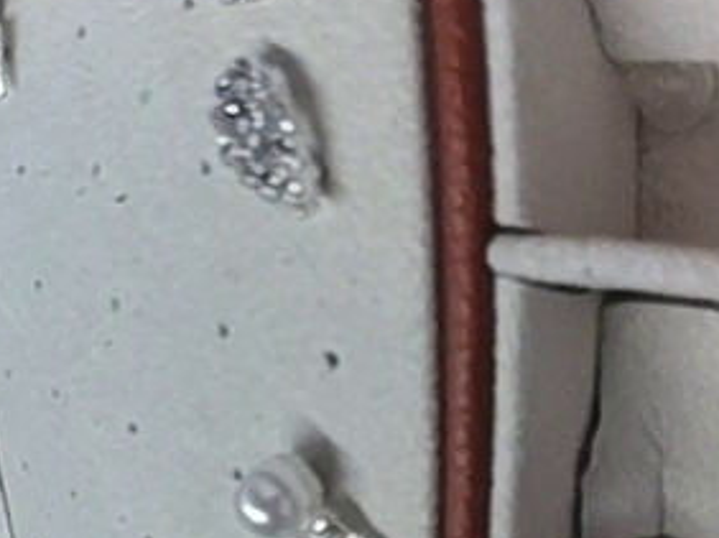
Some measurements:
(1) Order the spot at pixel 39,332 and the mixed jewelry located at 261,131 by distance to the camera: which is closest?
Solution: Should be the mixed jewelry located at 261,131.
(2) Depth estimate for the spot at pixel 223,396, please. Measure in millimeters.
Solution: Around 80 millimeters.
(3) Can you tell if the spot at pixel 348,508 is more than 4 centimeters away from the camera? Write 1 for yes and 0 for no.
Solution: 1
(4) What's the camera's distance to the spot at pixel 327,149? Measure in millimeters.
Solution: I'd say 63 millimeters.
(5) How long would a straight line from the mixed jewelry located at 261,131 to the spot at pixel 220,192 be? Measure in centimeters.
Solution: Roughly 1.0 centimeters.
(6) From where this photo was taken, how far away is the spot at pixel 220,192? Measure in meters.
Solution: Maybe 0.073 meters.
